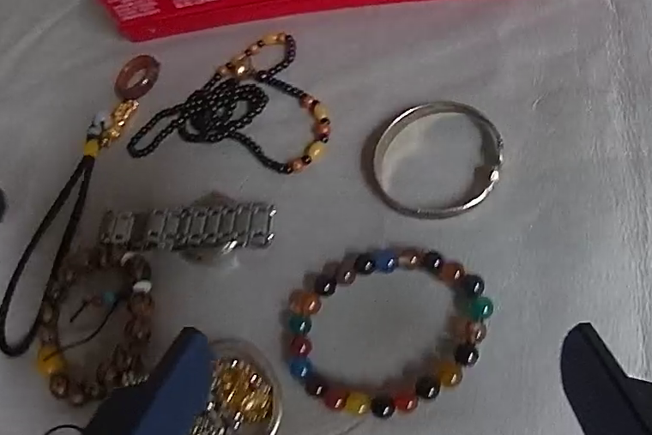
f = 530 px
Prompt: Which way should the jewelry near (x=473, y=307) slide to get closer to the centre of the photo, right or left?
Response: Left.

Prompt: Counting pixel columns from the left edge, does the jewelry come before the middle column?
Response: No.

